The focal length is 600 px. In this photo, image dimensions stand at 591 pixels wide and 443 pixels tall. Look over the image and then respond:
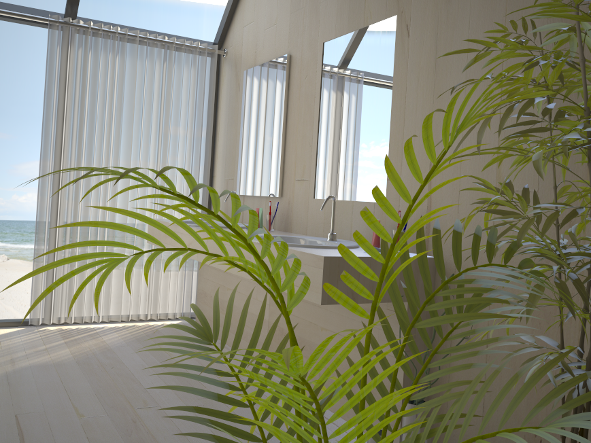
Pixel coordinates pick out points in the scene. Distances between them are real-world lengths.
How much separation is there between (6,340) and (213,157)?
1.91 m

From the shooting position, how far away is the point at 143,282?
4424 mm

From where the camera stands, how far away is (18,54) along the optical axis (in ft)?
43.2

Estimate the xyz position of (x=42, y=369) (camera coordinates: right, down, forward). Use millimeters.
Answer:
(-1322, 775, 3199)

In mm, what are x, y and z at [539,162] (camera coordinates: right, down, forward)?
(363, -88, 888)

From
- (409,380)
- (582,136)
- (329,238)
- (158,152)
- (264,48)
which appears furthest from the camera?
(158,152)

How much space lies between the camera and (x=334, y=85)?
10.4ft

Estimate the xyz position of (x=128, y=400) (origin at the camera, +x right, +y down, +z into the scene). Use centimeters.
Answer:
(-77, 82, 282)

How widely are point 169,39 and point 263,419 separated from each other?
392cm

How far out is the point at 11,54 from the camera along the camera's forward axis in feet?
43.0

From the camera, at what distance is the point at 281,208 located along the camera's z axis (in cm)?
365

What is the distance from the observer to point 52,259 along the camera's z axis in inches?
160

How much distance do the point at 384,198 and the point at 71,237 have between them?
3.82 m

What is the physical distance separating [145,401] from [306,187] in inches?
54.6

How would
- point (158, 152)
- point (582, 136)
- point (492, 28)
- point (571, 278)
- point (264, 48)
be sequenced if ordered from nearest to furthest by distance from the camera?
point (582, 136) < point (571, 278) < point (492, 28) < point (264, 48) < point (158, 152)

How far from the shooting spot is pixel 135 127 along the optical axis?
430 cm

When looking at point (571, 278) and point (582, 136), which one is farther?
point (571, 278)

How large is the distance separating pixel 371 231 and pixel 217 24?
12671 mm

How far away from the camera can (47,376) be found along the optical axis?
3.09m

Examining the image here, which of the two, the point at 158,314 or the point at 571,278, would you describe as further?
the point at 158,314

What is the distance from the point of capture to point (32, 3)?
13211 mm

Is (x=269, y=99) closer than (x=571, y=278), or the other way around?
(x=571, y=278)

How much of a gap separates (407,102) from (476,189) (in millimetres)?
1363
